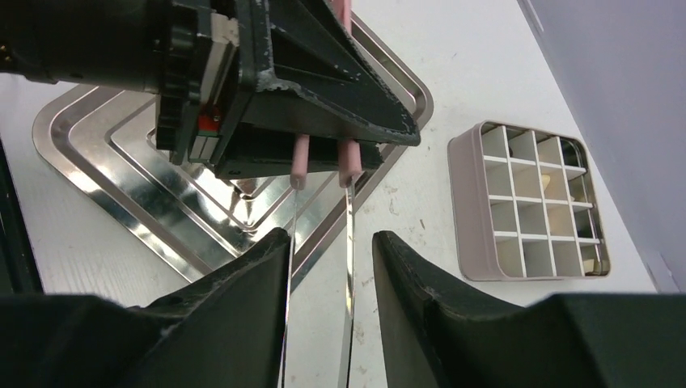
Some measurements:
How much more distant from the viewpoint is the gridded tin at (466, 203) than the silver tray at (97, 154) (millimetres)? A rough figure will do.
106

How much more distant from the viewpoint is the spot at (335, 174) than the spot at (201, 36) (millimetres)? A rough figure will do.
291

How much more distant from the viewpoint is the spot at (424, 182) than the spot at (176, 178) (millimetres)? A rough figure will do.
101

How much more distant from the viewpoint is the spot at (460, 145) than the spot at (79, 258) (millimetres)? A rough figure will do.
148

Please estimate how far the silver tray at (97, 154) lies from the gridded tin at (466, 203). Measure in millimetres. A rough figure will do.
374

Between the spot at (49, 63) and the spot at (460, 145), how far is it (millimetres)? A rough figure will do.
396

